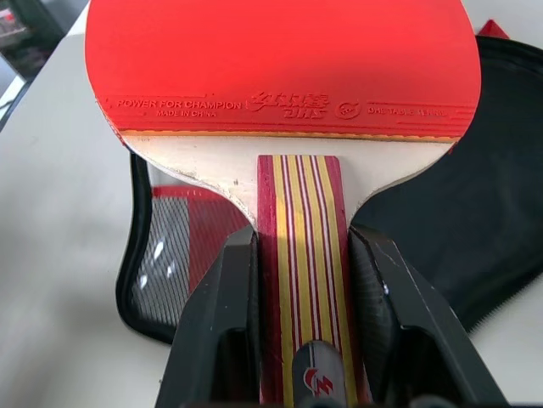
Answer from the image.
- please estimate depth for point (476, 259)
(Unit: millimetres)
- about 194 mm
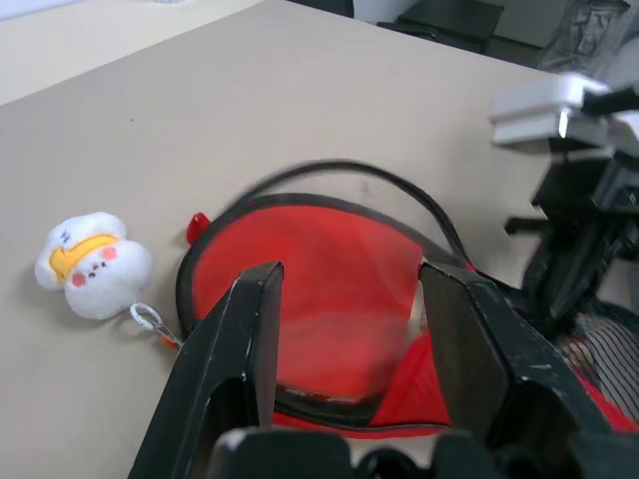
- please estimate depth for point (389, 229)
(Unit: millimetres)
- about 284 mm
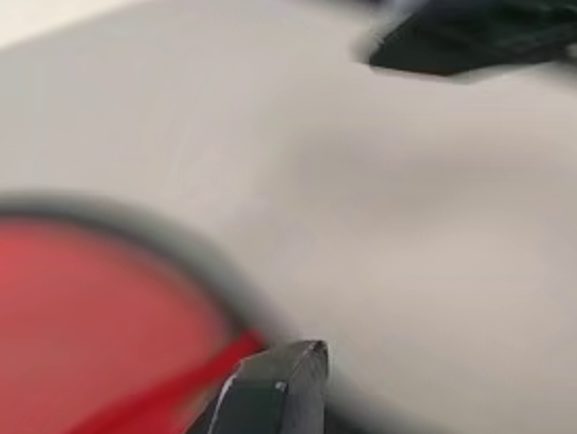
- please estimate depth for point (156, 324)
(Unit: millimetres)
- about 322 mm
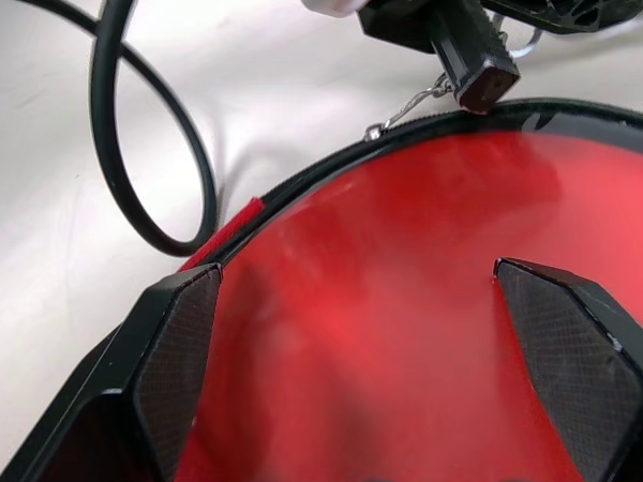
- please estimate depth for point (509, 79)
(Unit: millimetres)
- about 107 mm
